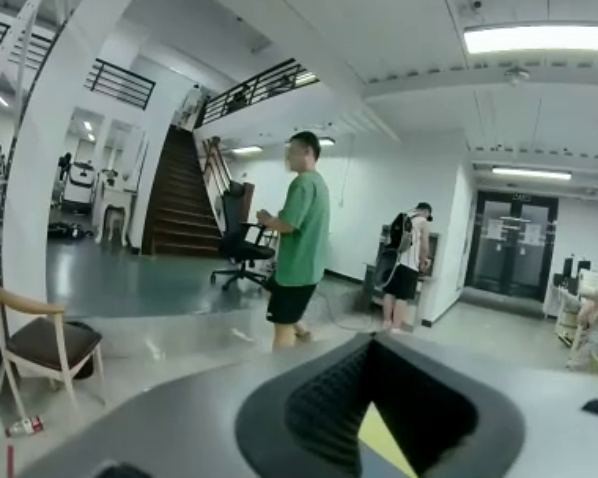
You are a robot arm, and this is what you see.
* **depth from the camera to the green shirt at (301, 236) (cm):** 125.9
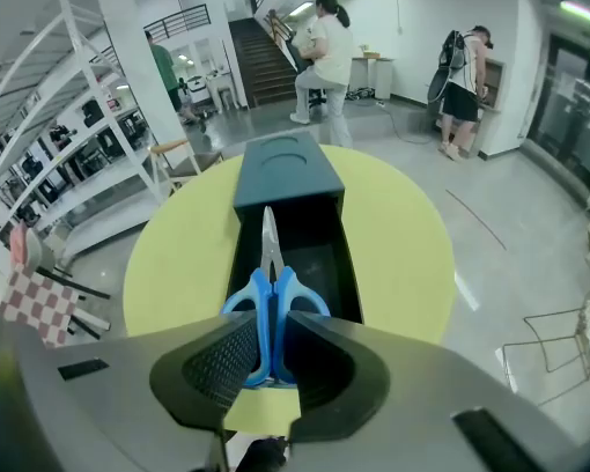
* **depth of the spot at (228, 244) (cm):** 25.9
